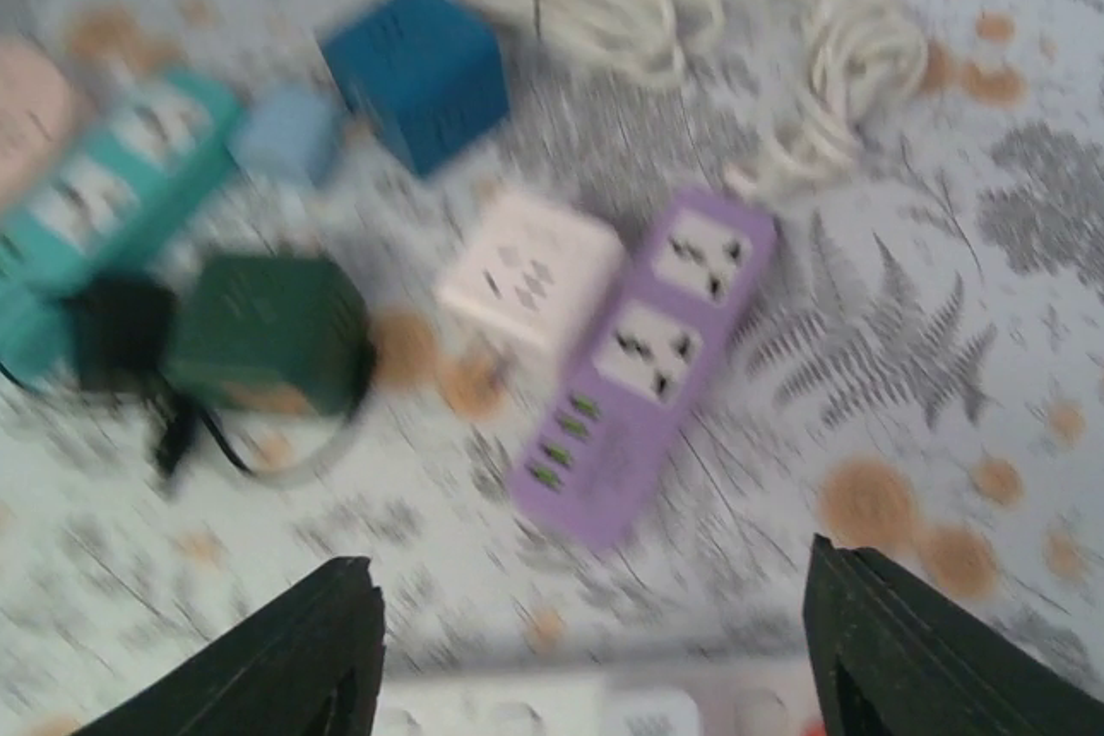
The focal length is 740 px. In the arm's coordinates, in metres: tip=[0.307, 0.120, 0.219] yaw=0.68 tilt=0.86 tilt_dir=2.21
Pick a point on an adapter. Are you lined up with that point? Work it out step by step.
Adapter: at (524, 284)
Going straight down, the gripper lands at: (597, 637)
Gap right in the picture ≈ -0.029 m
Gap up in the picture ≈ 0.122 m
Picture right, in the arm's axes = (cos(yaw), sin(yaw)) = (cos(0.68), sin(0.68)) = (0.778, 0.629)
Picture up, in the arm's axes = (-sin(yaw), cos(yaw)) = (-0.629, 0.778)
Move = gap right · picture right + gap up · picture up = -0.029 · (0.778, 0.629) + 0.122 · (-0.629, 0.778) = (-0.099, 0.077) m
Target = tip + move = (0.307, 0.120) + (-0.099, 0.077) = (0.208, 0.197) m
Length of the move = √((-0.099)² + 0.077²) = 0.125 m
Lined up (within 0.02 m)? 0.125 ≥ 0.02, so no
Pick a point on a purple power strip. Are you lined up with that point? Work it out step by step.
Purple power strip: at (589, 468)
Going straight down, the gripper lands at: (597, 637)
Gap right in the picture ≈ -0.003 m
Gap up in the picture ≈ 0.059 m
Picture right, in the arm's axes = (cos(yaw), sin(yaw)) = (cos(0.68), sin(0.68)) = (0.778, 0.629)
Picture up, in the arm's axes = (-sin(yaw), cos(yaw)) = (-0.629, 0.778)
Move = gap right · picture right + gap up · picture up = -0.003 · (0.778, 0.629) + 0.059 · (-0.629, 0.778) = (-0.039, 0.044) m
Target = tip + move = (0.307, 0.120) + (-0.039, 0.044) = (0.268, 0.164) m
Length of the move = √((-0.039)² + 0.044²) = 0.059 m
Lined up (within 0.02 m)? 0.059 ≥ 0.02, so no
